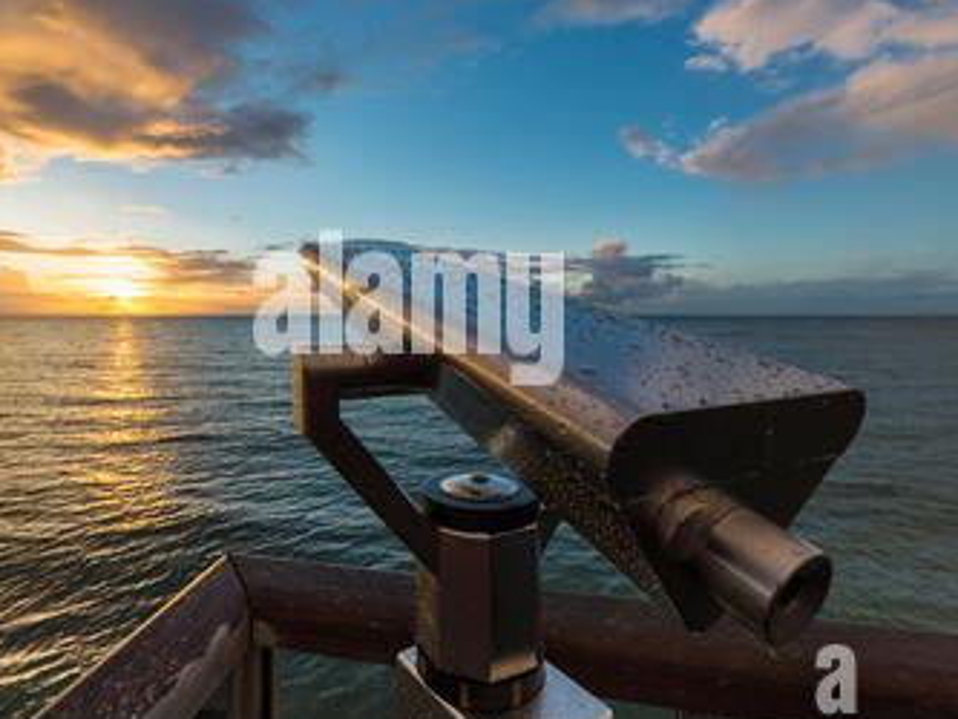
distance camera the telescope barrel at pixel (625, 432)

It's roughly 438 mm from the lens.

